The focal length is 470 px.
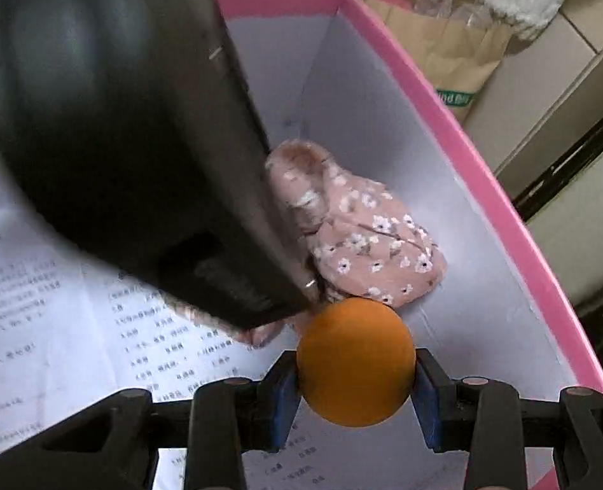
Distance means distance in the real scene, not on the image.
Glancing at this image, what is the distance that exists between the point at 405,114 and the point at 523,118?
981 millimetres

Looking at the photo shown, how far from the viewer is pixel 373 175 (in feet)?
0.67

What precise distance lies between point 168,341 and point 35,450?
0.477ft

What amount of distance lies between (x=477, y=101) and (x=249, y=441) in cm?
118.6

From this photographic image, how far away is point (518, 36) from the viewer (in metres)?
0.89

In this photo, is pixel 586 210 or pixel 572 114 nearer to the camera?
pixel 586 210

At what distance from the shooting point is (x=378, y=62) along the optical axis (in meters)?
0.18

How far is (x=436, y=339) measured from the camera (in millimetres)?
192

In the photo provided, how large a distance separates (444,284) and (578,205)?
81.3 cm

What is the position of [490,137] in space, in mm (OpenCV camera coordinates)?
(467, -273, 1100)

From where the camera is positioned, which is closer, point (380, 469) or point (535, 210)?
point (380, 469)

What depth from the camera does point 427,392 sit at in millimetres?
110

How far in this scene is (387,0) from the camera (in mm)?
857

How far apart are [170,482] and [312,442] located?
0.07 metres

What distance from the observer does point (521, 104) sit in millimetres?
994

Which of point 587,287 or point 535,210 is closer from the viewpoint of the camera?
point 587,287

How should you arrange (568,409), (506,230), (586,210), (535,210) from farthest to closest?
(535,210), (586,210), (506,230), (568,409)

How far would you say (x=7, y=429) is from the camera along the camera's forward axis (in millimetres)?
168

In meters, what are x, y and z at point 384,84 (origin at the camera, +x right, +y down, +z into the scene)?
(0.033, -0.065, 0.184)

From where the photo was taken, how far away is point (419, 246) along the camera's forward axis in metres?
0.17

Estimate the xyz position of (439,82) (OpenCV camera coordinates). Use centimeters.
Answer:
(27.0, -32.7, 88.3)

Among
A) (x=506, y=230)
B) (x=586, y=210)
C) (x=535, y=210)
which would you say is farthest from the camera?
(x=535, y=210)

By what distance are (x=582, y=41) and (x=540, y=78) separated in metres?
0.14
